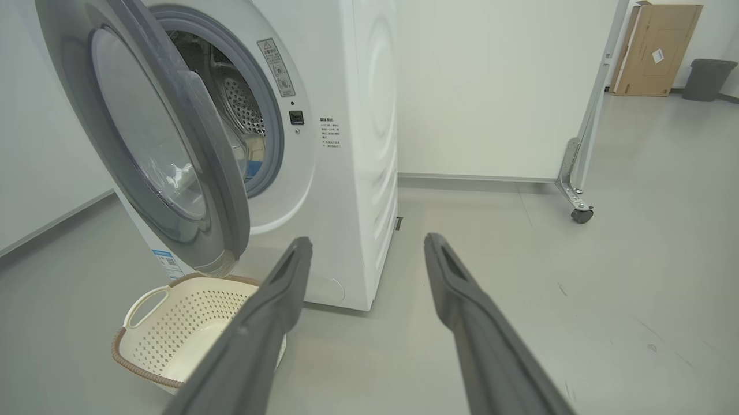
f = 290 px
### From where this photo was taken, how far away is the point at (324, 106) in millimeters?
414 millimeters.

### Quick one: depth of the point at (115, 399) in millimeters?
554 millimeters.

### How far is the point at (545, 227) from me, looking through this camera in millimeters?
935 millimeters.

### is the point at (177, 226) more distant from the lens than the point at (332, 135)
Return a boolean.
True

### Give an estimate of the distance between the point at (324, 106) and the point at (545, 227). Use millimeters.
859 millimeters.

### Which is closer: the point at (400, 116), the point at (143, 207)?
The point at (143, 207).

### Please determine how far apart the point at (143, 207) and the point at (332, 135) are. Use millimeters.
415 millimeters.

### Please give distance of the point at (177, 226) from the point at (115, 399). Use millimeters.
392 millimeters.

